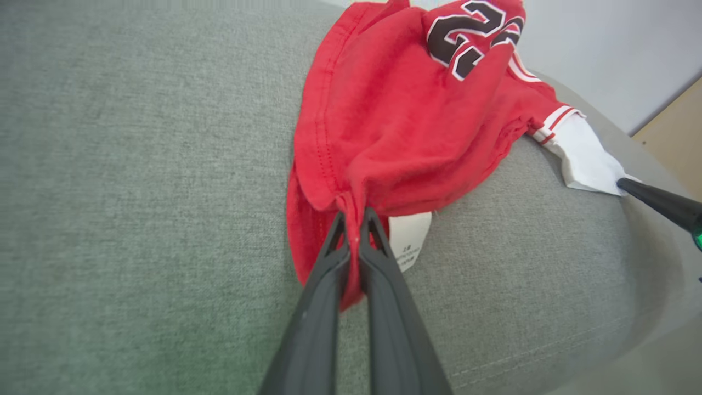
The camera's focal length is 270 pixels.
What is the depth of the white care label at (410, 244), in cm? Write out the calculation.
Physical size ≈ 2.5 cm
Endpoints: (410, 215), (411, 266)
Apparent size = √((411 − 410)² + (266 − 215)²) = 51 px
Distance = focal length × physical size ÷ apparent size = 270 × 2.5 ÷ 51 = 13.2 cm
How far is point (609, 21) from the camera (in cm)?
65.1
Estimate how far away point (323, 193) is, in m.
0.120
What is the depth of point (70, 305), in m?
0.081
